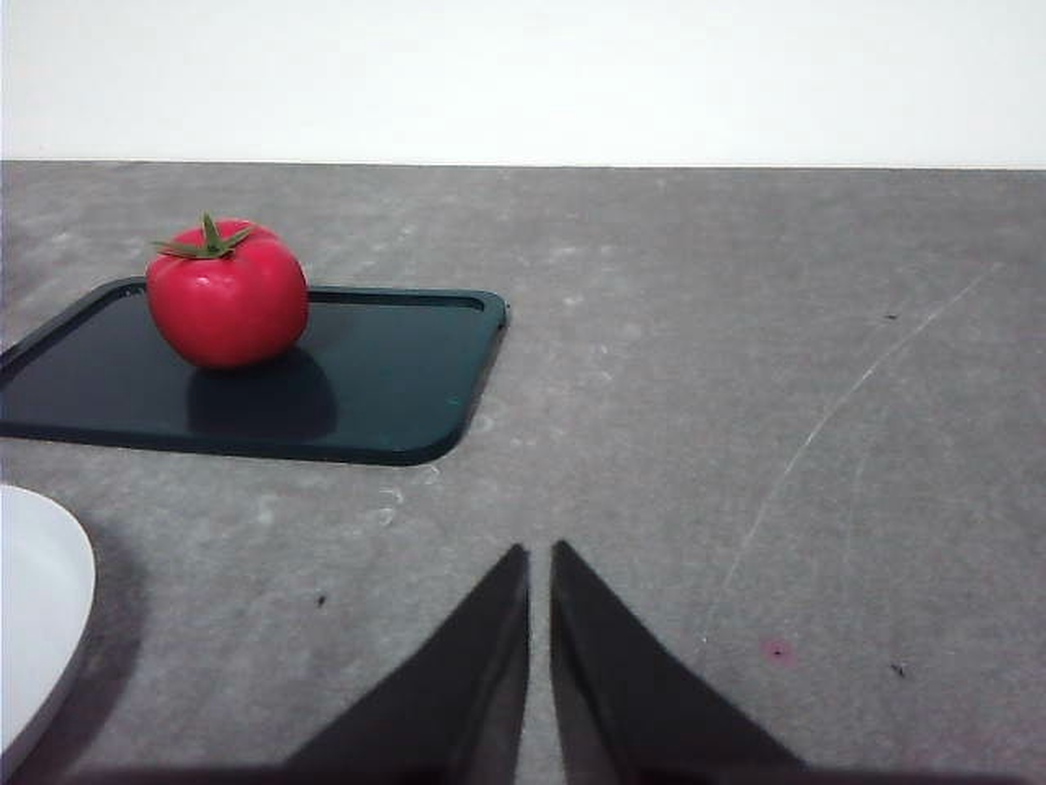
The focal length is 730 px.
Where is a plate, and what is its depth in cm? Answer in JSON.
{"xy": [35, 605], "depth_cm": 26.1}
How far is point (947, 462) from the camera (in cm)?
32.1
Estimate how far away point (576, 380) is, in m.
0.39
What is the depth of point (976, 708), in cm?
22.4
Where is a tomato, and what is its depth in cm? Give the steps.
Position in the image: (227, 293)
Edges: (162, 336), (291, 251)
Size in pixels = √((291 - 162)² + (336 - 251)²) = 154 px
Actual size ≈ 7.5 cm
Distance from the camera = focal length × actual size / size in pixels = 730 × 7.5 / 154 = 35.6 cm
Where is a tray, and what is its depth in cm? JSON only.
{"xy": [394, 383], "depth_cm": 38.0}
